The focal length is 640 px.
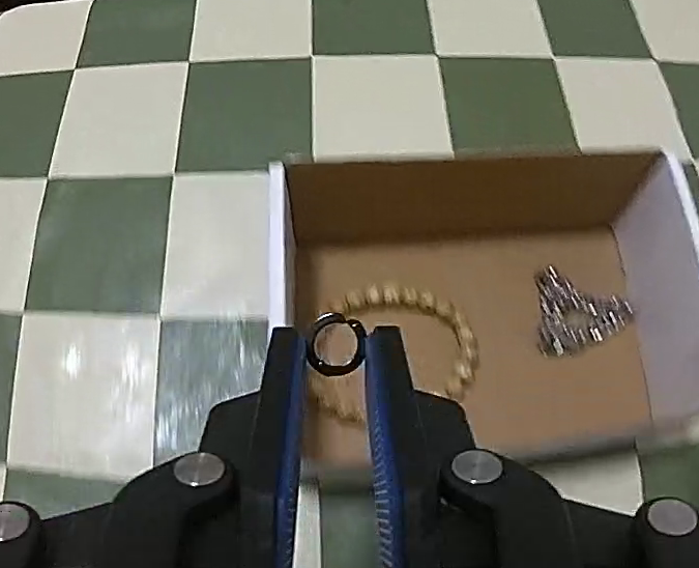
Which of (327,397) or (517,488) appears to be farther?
(327,397)

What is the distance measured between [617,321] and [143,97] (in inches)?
11.47

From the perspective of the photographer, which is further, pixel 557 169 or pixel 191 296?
pixel 191 296

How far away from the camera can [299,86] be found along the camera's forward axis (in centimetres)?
35.3

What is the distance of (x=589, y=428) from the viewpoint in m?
0.285

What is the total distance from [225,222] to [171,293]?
4.7 cm

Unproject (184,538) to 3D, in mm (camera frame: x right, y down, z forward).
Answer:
(-20, 32, 72)

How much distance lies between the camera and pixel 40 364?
0.289 metres

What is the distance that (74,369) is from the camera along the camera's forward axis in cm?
29.0

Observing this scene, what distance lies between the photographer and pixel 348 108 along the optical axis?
0.349m

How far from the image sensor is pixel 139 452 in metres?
0.277

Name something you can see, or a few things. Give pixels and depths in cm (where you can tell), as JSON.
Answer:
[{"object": "small black ring", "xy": [333, 343]}, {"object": "checkered table", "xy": [140, 139], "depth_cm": 33.8}, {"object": "white cardboard box", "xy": [673, 263], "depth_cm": 26.2}]

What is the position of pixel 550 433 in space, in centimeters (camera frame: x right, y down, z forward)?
(9.4, 7.3, 28.4)

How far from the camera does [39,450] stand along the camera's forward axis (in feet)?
0.899

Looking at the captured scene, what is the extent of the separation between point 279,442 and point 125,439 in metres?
0.211

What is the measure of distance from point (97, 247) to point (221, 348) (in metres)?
0.087

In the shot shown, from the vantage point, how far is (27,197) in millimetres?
322

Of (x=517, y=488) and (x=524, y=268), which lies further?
(x=524, y=268)
